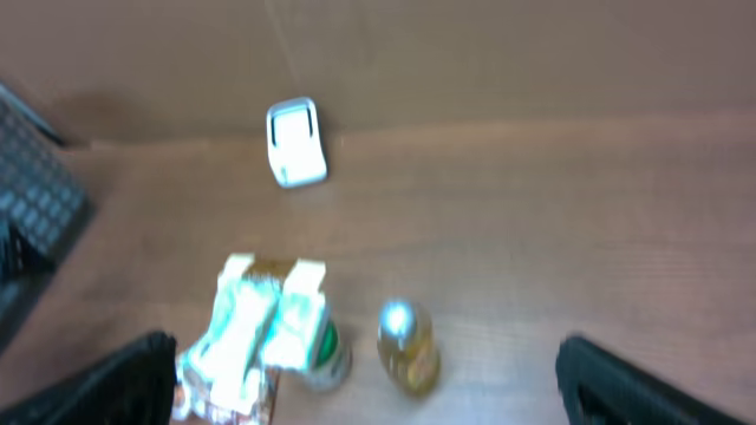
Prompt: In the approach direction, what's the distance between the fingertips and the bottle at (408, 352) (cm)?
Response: 18.5 cm

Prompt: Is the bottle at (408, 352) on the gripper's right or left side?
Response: Right

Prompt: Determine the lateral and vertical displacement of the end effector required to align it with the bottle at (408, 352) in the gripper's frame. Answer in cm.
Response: 2.8 cm right and 18.4 cm down

